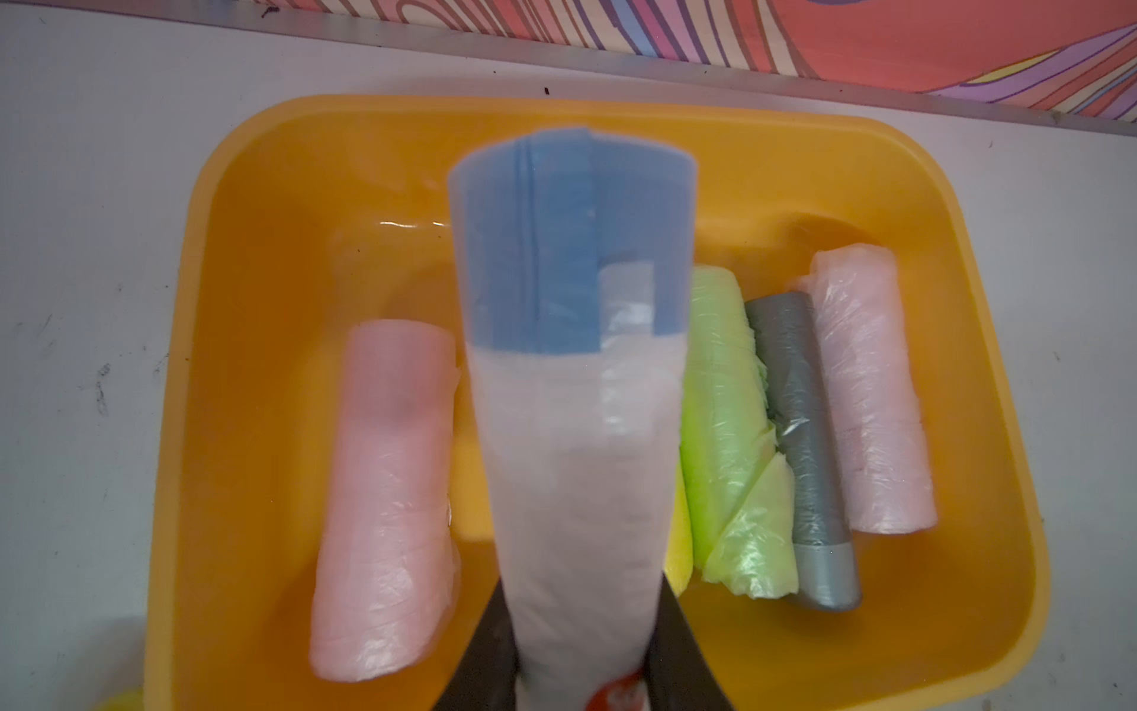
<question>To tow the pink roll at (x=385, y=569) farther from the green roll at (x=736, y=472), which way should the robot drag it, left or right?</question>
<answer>left</answer>
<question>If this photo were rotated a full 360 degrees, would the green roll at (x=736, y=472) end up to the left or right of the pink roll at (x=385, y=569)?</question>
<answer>right</answer>
